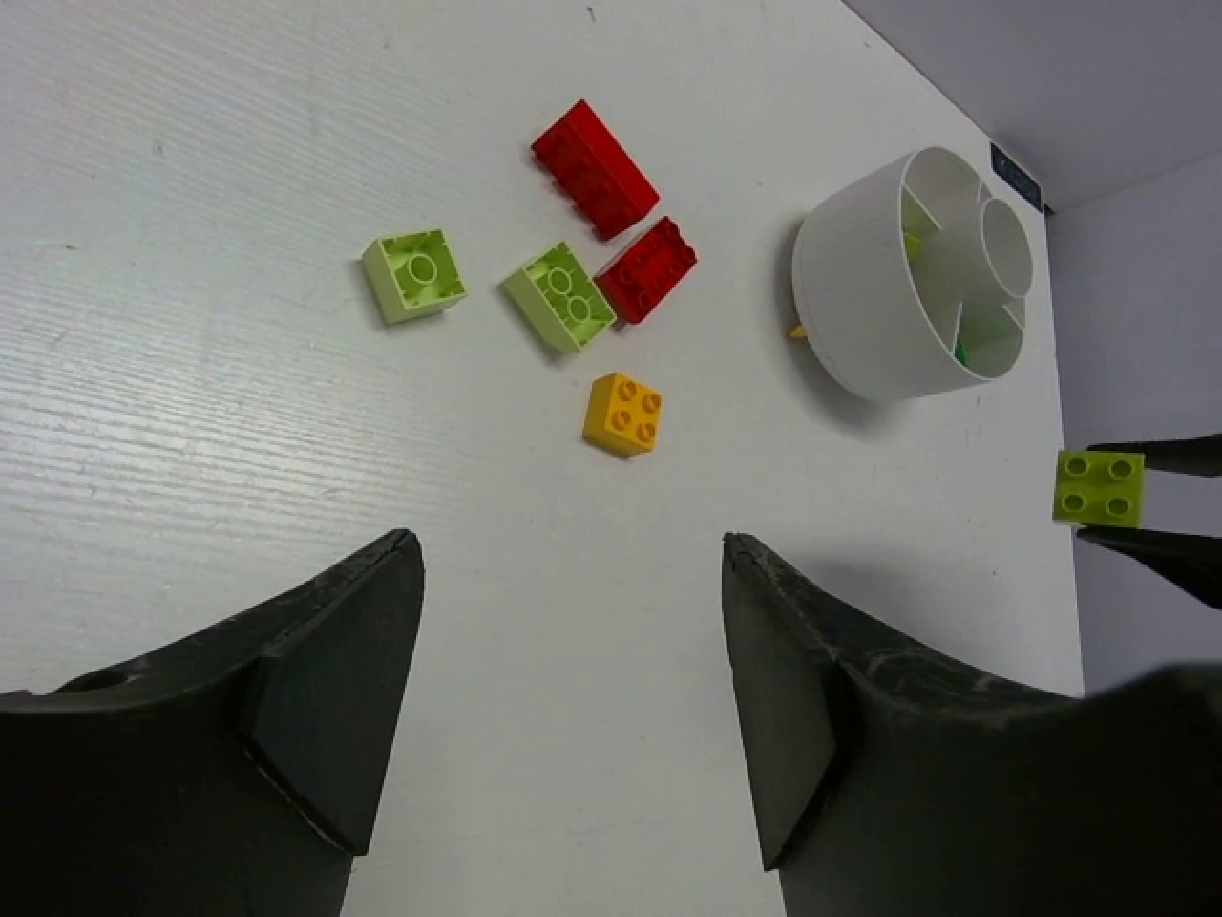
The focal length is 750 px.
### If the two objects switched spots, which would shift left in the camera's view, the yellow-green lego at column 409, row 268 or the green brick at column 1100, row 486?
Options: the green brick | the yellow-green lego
the green brick

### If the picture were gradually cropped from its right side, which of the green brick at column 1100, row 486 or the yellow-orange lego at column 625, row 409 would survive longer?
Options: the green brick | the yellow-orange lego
the yellow-orange lego

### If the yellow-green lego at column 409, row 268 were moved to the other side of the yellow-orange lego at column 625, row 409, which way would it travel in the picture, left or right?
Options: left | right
right

